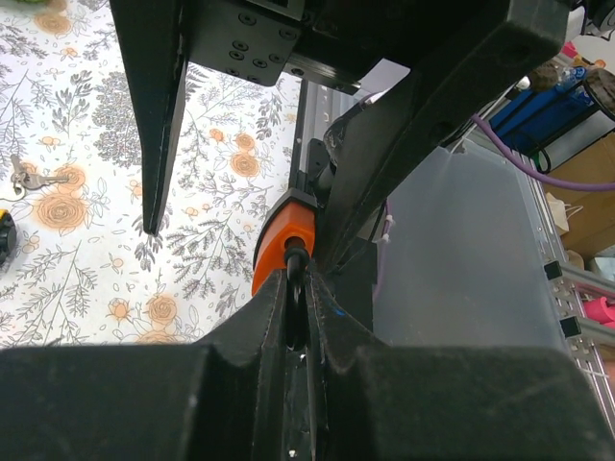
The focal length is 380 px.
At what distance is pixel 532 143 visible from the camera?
2.25 m

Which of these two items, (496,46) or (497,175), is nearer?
(496,46)

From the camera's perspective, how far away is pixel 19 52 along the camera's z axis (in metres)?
0.44

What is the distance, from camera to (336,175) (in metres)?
0.18

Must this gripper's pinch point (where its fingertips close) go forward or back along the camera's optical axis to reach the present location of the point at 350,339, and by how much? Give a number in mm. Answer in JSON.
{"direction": "back", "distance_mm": 68}

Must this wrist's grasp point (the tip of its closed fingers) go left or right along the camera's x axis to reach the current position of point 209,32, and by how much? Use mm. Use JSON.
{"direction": "left", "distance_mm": 33}

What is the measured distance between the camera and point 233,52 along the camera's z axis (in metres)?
0.15

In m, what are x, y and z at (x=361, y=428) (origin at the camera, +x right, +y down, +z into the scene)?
(0.007, 0.022, 0.043)

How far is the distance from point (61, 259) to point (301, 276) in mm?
312

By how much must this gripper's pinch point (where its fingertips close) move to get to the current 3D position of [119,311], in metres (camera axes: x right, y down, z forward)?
(-0.168, 0.055, 0.202)

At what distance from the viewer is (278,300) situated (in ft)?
0.36

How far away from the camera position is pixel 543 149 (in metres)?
2.24

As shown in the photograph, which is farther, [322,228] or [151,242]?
[151,242]

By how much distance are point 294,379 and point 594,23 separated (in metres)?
0.43

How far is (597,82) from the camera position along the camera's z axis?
1.92 meters

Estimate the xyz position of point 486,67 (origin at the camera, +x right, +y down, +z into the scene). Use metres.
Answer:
(0.054, -0.048, 0.108)

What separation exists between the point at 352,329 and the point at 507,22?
3.42 inches

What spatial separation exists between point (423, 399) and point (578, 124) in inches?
103.84

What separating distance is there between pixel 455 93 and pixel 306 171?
428 millimetres

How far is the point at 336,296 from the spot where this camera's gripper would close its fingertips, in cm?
32.1

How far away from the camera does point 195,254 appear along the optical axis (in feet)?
1.35

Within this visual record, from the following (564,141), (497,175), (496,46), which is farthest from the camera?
(564,141)

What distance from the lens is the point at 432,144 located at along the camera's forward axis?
0.14 m

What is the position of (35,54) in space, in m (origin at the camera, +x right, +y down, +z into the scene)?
(-0.316, -0.214, 0.443)

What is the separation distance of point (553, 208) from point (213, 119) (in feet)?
6.41

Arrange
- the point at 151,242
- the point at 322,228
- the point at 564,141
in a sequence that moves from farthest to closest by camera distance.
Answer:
the point at 564,141, the point at 151,242, the point at 322,228

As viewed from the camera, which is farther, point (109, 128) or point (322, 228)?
point (109, 128)
